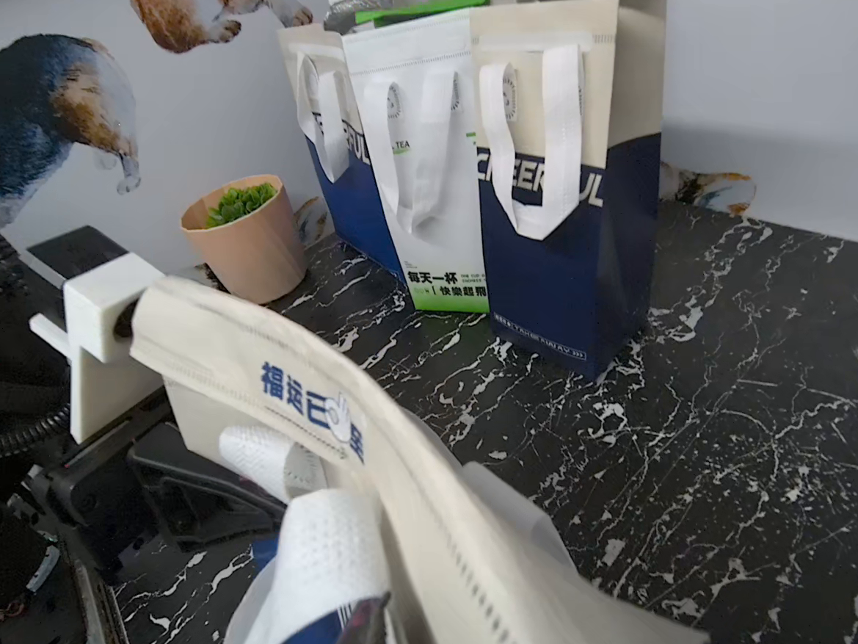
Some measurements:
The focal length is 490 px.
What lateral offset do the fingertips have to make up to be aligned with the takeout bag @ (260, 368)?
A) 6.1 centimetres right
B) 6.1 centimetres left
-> B
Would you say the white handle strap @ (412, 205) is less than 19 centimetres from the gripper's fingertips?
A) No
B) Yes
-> A
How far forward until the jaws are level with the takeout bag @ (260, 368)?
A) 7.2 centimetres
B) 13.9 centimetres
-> A
